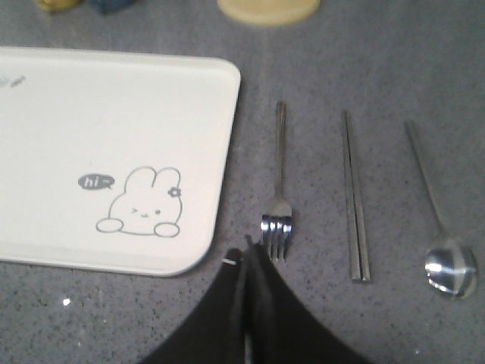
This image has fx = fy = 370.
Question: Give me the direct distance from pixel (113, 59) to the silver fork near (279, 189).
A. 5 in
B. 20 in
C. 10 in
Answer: C

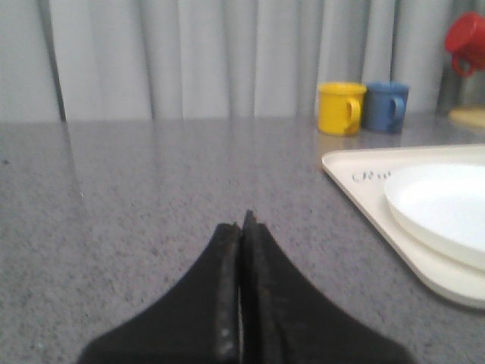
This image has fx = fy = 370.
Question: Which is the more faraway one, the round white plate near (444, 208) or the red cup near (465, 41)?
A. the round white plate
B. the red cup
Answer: B

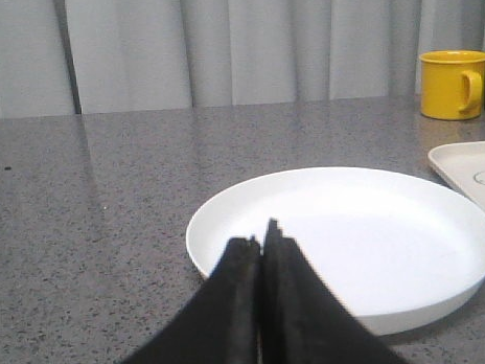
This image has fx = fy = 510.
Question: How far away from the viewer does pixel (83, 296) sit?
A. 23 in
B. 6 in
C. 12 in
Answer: C

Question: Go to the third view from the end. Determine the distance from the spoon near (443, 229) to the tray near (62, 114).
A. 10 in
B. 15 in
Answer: B

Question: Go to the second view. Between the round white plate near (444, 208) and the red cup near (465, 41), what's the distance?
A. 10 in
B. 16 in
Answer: B

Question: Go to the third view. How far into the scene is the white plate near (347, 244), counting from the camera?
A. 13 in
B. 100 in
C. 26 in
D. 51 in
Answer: A

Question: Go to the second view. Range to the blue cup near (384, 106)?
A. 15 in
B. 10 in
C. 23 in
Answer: C

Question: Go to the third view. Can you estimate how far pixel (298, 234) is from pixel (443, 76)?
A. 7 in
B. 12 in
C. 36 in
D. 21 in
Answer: B

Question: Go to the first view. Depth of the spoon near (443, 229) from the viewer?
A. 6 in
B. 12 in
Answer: B

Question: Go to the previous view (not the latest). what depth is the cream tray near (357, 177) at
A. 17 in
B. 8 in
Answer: A

